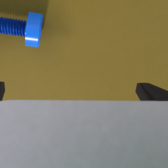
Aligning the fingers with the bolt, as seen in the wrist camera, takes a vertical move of 19 millimeters up.
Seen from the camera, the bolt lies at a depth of 132 millimeters.
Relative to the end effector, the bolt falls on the left.
